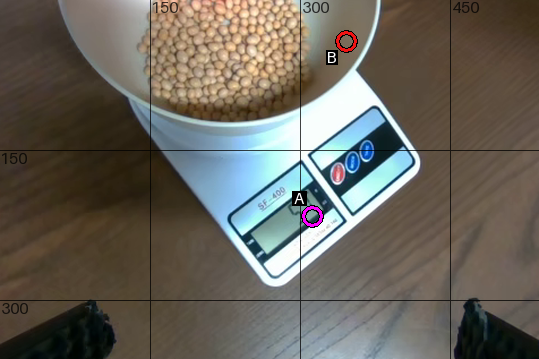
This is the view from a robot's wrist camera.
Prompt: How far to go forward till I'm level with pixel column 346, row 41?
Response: 0.167 m

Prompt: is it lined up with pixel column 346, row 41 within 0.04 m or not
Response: no

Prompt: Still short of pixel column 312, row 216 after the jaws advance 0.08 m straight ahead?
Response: yes

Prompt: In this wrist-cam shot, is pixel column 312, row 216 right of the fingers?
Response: yes

